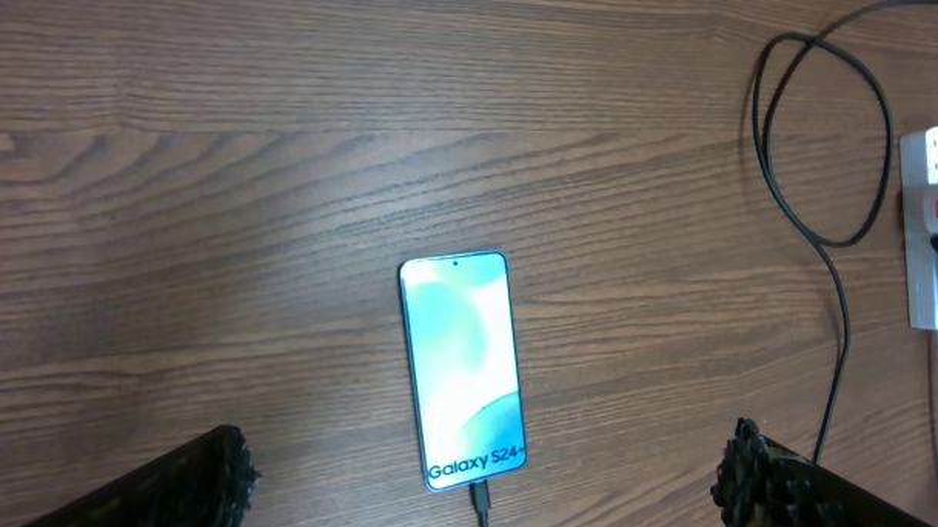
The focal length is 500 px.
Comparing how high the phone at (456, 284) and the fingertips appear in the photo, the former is higher.
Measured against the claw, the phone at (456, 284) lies left.
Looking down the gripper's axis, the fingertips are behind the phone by 0.231 metres.
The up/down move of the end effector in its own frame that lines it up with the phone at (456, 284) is 0.080 metres down.
